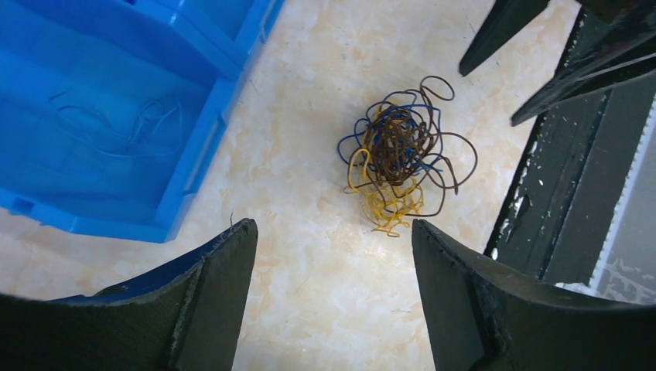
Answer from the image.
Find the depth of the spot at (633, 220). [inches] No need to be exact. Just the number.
15
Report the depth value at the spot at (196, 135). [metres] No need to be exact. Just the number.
0.26
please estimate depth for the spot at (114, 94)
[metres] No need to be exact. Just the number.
0.31
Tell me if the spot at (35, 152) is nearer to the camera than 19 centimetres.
no
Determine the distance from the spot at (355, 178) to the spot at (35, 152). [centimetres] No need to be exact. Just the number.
29
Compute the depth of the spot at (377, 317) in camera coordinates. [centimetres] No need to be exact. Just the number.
33
